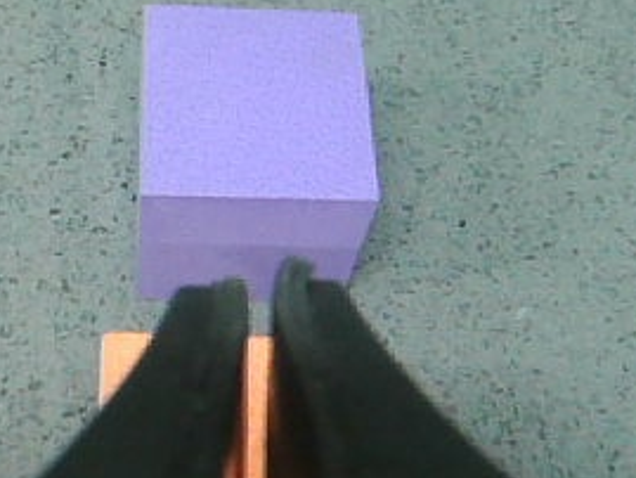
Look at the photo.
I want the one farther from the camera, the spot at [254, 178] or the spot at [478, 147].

The farther one is the spot at [478, 147].

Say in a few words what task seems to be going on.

Picking up or stacking colored blocks

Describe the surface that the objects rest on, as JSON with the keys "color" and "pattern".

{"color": "grayish green", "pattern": "dark speckles"}

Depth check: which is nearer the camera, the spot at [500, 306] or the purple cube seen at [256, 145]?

Looks like the purple cube seen at [256, 145].

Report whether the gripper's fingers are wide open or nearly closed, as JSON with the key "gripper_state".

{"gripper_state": "nearly closed"}

